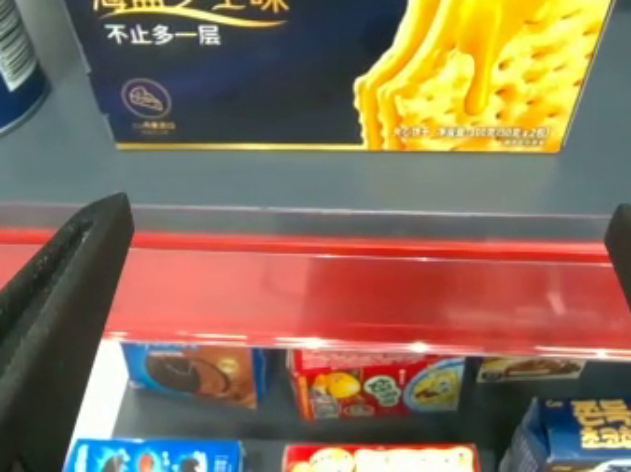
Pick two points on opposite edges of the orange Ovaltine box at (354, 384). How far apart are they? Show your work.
Physical size ≈ 14.7 cm
Edge pixels: (292, 384), (462, 384)
Size in the image = 462 − 292 = 170 px
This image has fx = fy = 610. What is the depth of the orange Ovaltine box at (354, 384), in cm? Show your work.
Depth = focal length × physical size ÷ size in the image = 610 × 14.7 ÷ 170 = 52.7 cm
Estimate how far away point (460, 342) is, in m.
0.205
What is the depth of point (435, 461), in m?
0.466
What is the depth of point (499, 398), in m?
0.569
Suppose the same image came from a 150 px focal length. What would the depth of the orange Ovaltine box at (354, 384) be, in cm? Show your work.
Depth = focal length × physical size ÷ size in the image = 150 × 14.7 ÷ 170 = 13.0 cm
